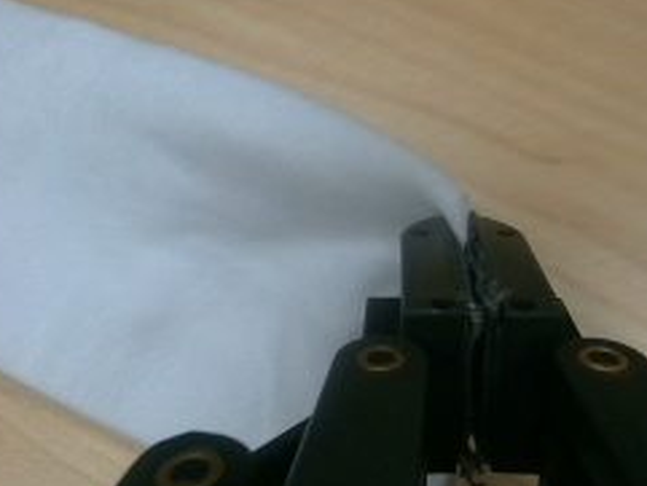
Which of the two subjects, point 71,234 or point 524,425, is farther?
point 71,234

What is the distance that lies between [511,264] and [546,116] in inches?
3.18

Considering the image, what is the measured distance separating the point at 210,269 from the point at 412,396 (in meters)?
0.076

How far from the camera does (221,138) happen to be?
0.436 ft

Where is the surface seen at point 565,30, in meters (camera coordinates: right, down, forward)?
(0.070, -0.062, 0.161)

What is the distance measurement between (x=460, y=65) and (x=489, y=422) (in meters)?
0.112

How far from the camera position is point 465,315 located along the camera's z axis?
0.076 metres

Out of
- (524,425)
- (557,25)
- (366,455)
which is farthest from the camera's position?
(557,25)

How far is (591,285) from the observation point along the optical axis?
0.435 feet

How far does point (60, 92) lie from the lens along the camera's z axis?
158 mm

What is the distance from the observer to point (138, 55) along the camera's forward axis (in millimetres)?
157

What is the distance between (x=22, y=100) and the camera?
159 mm

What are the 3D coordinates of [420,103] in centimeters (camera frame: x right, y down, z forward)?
(2.7, -3.8, 15.7)

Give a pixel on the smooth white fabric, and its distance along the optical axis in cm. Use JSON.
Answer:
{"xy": [103, 202], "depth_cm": 14.4}

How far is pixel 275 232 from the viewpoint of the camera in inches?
5.23

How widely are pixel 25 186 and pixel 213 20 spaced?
0.070 meters

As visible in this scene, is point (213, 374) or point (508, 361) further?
point (213, 374)

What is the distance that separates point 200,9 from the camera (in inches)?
6.99
